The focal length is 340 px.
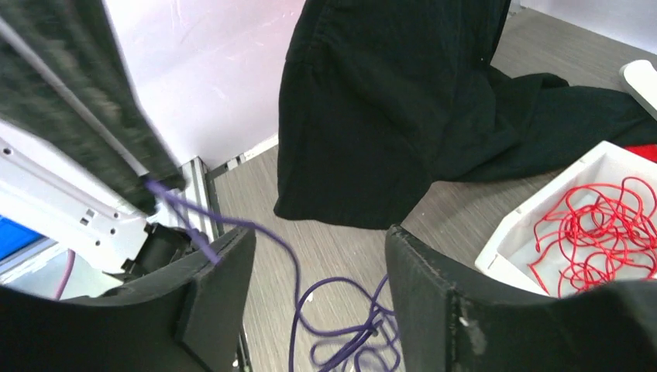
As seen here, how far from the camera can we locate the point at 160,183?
78 mm

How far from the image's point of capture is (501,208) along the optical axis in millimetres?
426

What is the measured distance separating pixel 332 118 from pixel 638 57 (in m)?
0.526

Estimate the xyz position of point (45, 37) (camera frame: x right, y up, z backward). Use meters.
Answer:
(-0.050, 0.027, -0.060)

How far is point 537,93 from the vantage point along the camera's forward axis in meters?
0.449

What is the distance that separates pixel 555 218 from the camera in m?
0.368

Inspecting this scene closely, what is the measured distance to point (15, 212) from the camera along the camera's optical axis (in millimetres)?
306

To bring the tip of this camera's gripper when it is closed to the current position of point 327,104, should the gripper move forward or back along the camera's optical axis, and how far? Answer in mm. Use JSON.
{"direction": "forward", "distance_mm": 122}

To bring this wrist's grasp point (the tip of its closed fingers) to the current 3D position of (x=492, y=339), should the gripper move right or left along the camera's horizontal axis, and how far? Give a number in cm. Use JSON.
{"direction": "right", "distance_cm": 3.1}

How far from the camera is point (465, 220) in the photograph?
1.422 ft

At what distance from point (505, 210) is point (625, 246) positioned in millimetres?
120

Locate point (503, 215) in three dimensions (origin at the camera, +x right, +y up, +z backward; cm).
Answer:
(22.5, -3.1, -42.0)

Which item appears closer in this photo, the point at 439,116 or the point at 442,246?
the point at 439,116

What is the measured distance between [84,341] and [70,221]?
0.358 metres

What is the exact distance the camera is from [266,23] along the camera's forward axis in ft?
1.938

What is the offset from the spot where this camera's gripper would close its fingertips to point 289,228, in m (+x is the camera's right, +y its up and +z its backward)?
(-0.052, -0.041, -0.375)

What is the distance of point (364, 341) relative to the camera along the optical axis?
1.271ft

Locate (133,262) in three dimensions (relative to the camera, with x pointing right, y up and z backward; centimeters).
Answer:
(-21.6, -8.2, -37.6)

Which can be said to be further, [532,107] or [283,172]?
[532,107]

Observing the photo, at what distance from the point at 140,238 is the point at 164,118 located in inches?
13.17

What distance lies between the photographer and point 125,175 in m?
0.074

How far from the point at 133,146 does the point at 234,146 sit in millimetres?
689

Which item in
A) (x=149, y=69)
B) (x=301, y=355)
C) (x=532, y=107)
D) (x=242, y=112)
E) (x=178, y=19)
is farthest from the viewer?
(x=242, y=112)

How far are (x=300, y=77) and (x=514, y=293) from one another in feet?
0.699

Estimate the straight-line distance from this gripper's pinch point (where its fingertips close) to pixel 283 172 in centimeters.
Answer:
17.0

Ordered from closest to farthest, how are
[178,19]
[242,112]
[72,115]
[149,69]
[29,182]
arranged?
[72,115], [29,182], [178,19], [149,69], [242,112]

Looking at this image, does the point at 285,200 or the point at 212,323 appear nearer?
the point at 212,323
